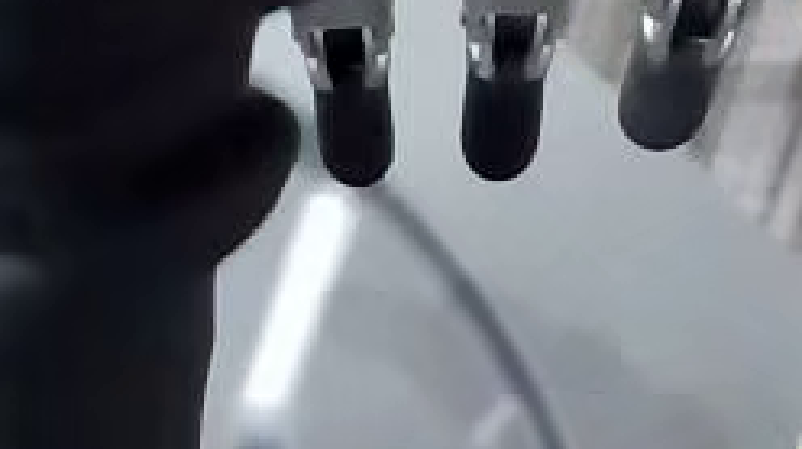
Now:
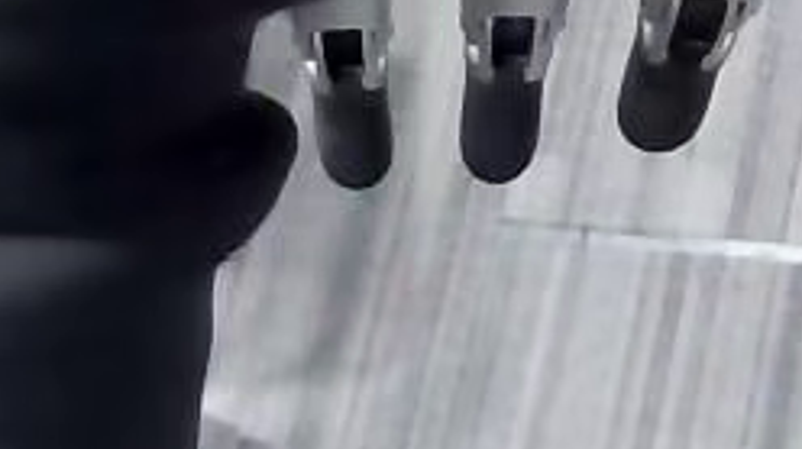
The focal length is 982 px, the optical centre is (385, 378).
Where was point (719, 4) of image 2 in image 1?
on the gripper
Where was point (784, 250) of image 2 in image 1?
out of view
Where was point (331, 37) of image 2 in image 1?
on the gripper
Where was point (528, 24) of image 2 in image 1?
on the gripper
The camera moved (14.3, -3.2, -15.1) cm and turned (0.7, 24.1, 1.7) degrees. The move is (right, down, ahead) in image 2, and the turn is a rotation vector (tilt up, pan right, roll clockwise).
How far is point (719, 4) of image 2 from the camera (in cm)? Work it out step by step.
In image 1: it moves with the camera, so can't triangulate
Estimated depth: about 13.9 cm
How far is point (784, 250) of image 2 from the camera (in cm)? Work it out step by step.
In image 1: out of view, so can't triangulate
Estimated depth: about 60.0 cm
